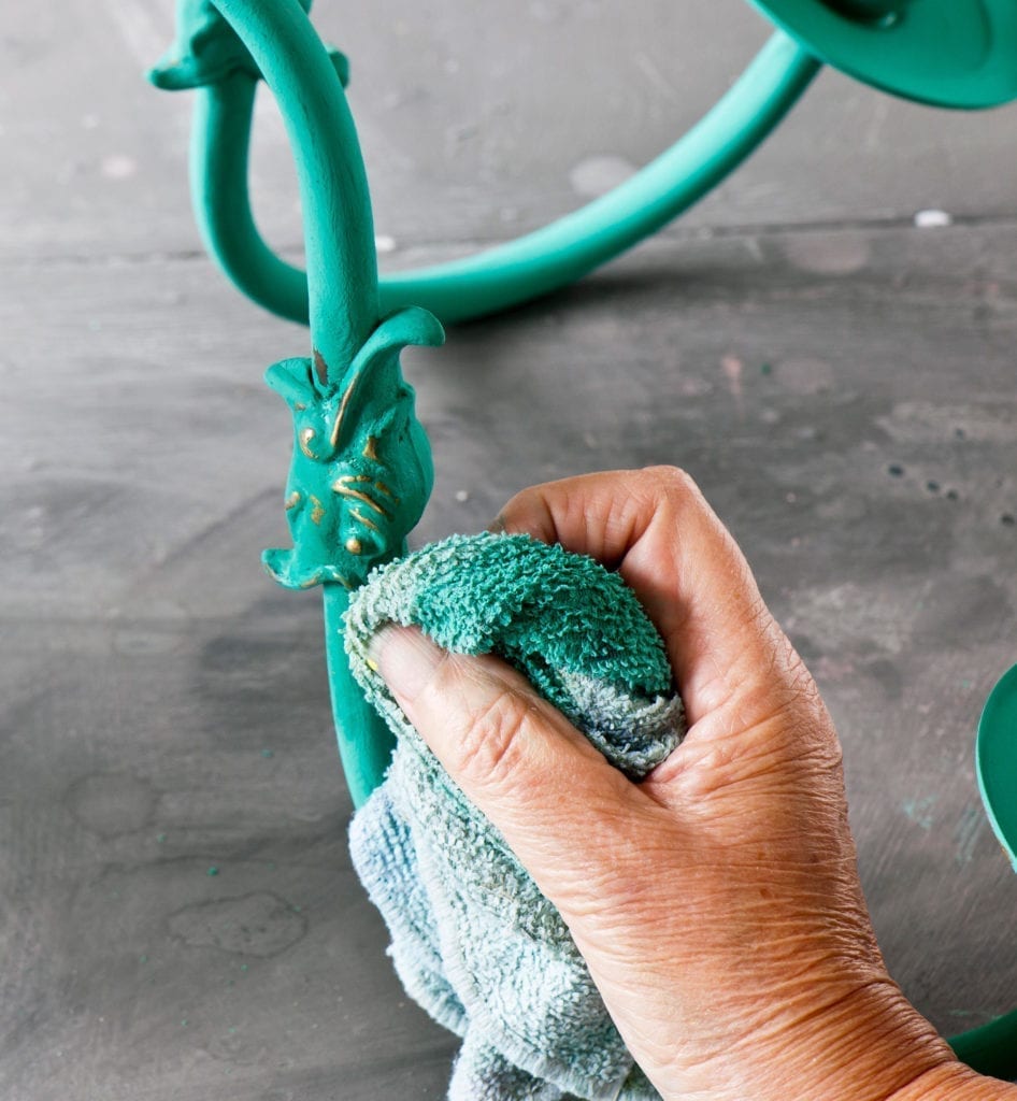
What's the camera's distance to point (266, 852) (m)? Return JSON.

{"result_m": 0.609}

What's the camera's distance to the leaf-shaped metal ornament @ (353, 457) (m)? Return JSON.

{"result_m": 0.473}

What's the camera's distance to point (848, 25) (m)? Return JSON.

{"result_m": 0.593}

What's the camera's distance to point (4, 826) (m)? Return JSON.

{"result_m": 0.611}

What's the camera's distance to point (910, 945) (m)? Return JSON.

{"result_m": 0.586}

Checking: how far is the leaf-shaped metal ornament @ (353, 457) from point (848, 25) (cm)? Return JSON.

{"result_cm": 23.9}

